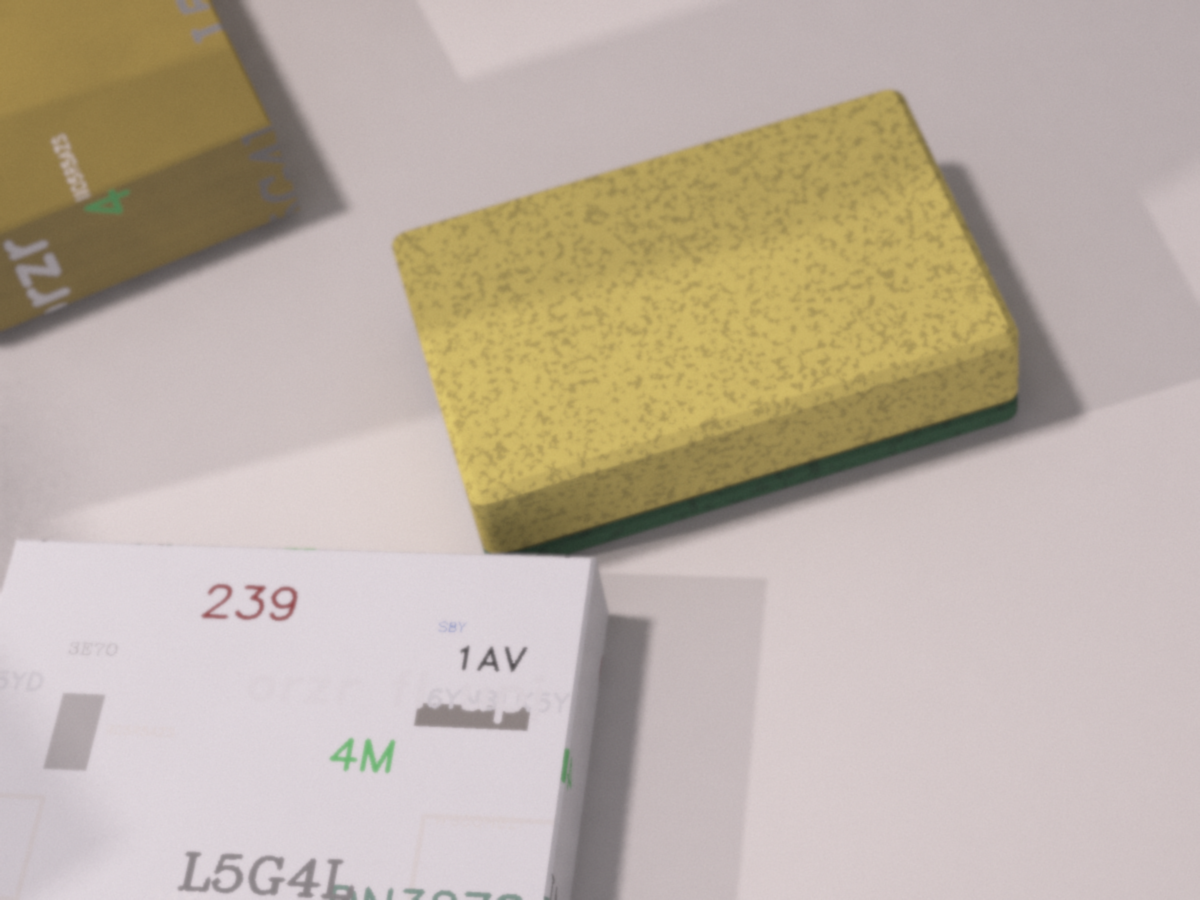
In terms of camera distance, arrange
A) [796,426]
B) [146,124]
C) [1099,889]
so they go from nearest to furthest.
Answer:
[1099,889], [796,426], [146,124]

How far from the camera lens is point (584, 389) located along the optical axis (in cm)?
49.9

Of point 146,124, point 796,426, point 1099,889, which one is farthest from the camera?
point 146,124

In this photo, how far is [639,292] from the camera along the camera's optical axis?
0.51 meters

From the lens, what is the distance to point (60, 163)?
0.55m

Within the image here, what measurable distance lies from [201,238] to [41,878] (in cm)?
15.9

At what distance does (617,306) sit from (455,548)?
57 millimetres

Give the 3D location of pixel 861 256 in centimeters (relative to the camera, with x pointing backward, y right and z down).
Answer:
(-50.9, 5.1, -3.8)

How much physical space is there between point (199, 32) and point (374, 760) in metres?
0.18

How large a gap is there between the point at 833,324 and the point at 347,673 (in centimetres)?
11.4

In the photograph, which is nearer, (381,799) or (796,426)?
(381,799)

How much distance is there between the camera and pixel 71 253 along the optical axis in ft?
1.80

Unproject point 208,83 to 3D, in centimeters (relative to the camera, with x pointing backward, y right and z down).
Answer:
(-55.3, -8.3, -7.8)

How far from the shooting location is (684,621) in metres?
0.50

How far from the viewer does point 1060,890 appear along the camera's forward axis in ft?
1.50

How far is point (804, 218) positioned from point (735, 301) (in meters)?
0.02

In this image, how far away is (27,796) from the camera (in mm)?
470

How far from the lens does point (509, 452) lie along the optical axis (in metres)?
0.49

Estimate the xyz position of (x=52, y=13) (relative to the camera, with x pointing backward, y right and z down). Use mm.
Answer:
(-572, -120, -96)

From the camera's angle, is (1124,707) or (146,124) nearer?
(1124,707)

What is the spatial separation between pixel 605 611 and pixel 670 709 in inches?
0.93

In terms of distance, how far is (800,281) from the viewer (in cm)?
50.7
